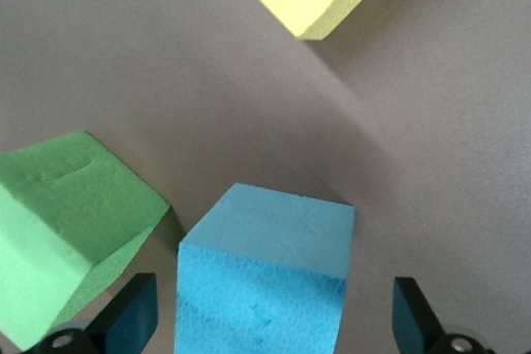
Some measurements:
Prompt: Tell me the horizontal and vertical moves to align the end effector with the light blue matte cube at (x=263, y=261). (Unit: cm)
Response: Move 0.2 cm to the left and 2.6 cm up.

Prompt: Looking at the gripper, is the green cube at (x=61, y=214) off to its left or its right?
Response: I'm going with left.

Prompt: which way in the cam pic up or down so the jaws face the green cube at (x=61, y=214)
Response: Up, as the camera sees it.

